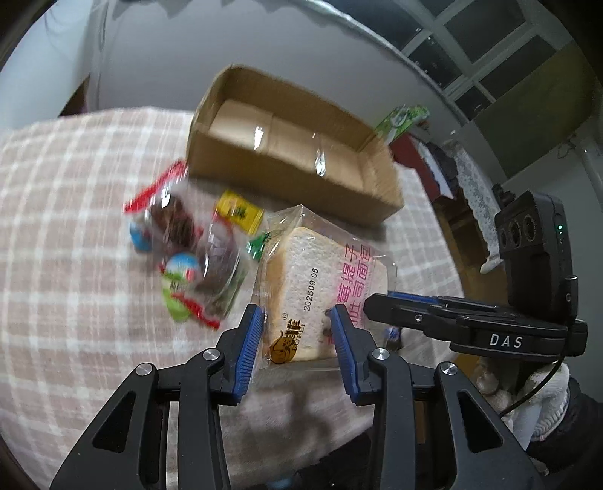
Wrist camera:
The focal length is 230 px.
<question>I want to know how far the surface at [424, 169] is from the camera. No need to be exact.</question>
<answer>0.73 meters</answer>
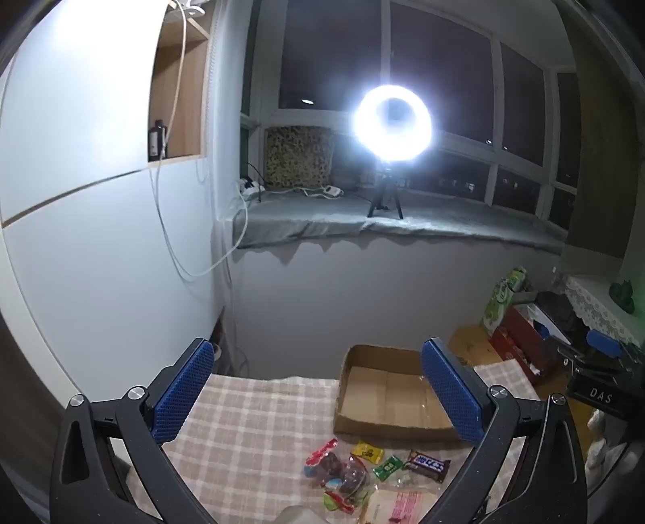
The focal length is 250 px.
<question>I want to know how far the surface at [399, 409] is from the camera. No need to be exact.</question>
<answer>0.38 meters</answer>
